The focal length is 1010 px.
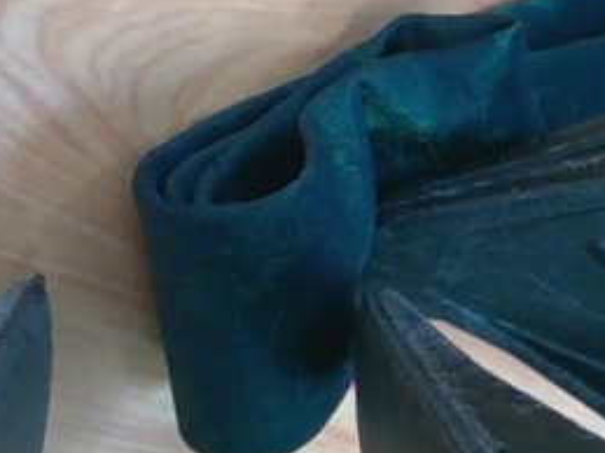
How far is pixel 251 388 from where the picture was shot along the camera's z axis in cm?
15.0

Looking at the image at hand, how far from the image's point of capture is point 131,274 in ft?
0.531

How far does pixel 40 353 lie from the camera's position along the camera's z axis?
0.431 feet

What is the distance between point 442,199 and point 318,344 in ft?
0.096

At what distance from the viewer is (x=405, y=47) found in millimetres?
178

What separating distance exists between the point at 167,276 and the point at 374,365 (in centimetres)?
3.6

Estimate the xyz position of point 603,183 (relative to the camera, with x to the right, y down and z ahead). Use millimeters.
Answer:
(42, -6, 145)

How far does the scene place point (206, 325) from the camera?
146mm

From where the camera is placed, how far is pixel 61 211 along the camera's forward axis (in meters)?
0.152

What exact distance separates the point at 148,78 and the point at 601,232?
0.071m

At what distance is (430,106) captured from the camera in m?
0.166

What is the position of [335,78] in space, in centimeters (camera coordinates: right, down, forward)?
(0.5, -2.5, 16.7)

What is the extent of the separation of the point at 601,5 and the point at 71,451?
5.42 inches

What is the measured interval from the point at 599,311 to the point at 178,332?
0.063 m

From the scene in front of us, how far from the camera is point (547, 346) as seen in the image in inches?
6.35

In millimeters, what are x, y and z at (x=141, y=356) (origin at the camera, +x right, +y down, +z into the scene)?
(-27, 21, 166)

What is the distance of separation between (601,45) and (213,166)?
3.71 inches

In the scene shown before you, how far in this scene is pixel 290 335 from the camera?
14.8cm
